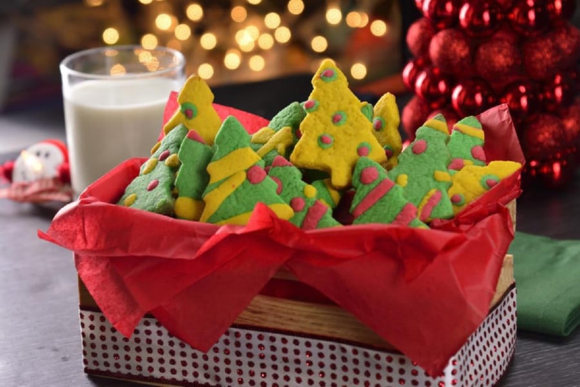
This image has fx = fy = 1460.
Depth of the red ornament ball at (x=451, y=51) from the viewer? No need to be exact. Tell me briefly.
Somewhere near 1093 mm.
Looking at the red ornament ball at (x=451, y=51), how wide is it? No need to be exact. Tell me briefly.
Maybe 37 mm.
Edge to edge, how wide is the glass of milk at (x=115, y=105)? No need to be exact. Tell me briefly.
I'd put it at 94 mm.
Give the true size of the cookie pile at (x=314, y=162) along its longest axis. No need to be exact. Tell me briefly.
Roughly 215 mm.
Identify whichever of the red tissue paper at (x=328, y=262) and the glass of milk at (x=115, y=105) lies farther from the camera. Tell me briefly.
The farther one is the glass of milk.
